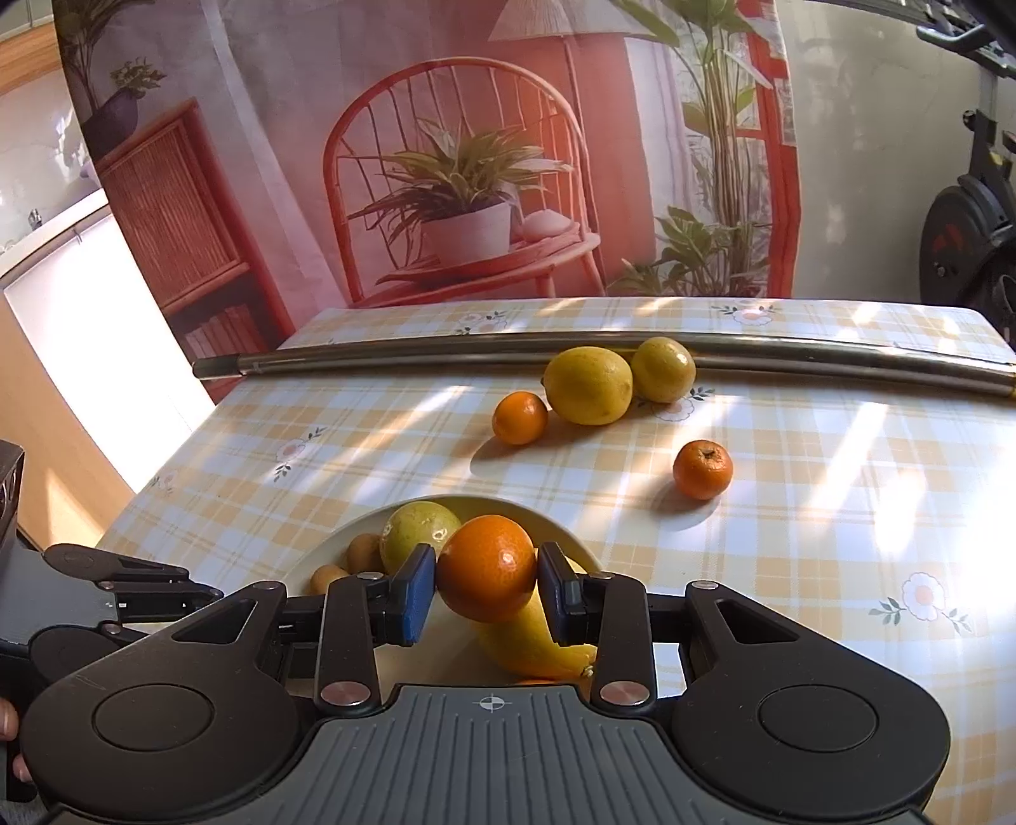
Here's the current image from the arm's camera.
The true width of the big lemon at column 587, row 382 is 61 millimeters.
From where the picture was taken, the steel rod is about 329 millimeters away.
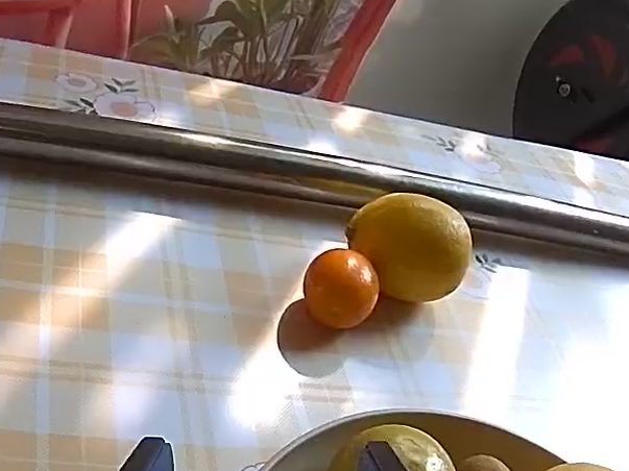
The true width of the small orange at column 341, row 284 is 35 millimeters.
From where the picture was taken, the exercise bike is about 1286 millimeters away.
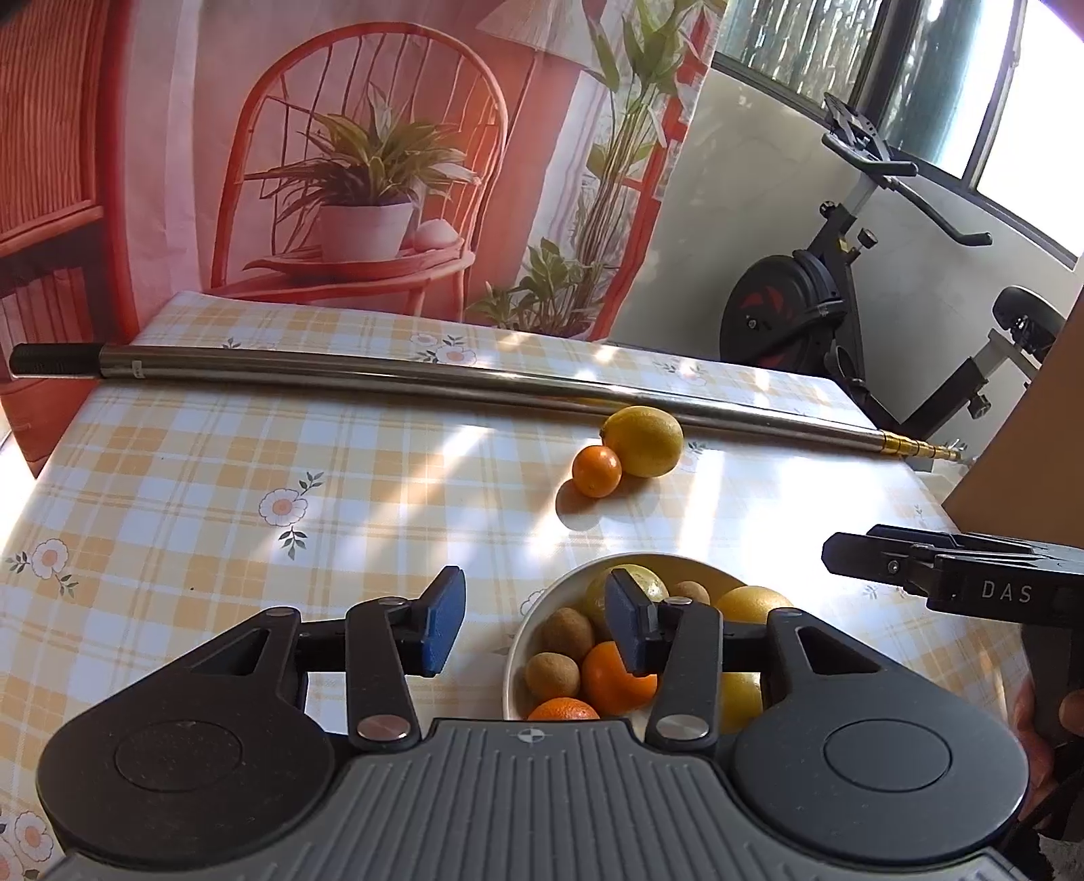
From where the picture was taken, the long metal pole is about 316 millimeters away.
